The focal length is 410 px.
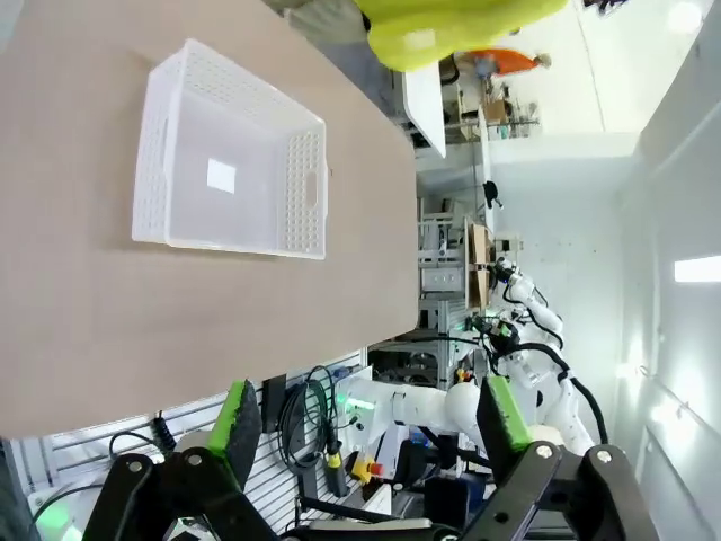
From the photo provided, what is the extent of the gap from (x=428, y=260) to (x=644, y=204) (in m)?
2.228

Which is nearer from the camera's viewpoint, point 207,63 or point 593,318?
point 207,63

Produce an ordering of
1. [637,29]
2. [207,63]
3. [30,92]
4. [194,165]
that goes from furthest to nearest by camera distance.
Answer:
[637,29]
[194,165]
[207,63]
[30,92]

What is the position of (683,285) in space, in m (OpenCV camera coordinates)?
(2.450, 0.072, 2.411)

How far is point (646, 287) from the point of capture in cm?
319.9

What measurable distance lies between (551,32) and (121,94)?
14.718 ft

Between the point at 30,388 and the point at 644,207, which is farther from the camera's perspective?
the point at 644,207

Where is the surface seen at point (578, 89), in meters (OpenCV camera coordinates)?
(2.218, -1.897, 3.441)

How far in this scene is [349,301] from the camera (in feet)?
2.663

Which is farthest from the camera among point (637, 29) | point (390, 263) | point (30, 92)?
point (637, 29)

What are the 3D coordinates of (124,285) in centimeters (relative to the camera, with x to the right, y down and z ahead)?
(-23.6, 0.9, 36.2)

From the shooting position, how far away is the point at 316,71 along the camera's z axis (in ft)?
2.269

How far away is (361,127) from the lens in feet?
2.846

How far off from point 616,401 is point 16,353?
4.953 meters

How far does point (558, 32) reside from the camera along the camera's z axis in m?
3.375

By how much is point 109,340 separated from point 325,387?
0.734 m

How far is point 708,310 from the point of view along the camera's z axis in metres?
1.993

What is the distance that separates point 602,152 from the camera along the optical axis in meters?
3.458

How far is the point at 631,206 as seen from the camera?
11.778 feet

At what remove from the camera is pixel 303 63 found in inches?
25.58

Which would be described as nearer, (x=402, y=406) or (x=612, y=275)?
(x=402, y=406)

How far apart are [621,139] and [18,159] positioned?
4.423m

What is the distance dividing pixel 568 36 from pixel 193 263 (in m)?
4.454
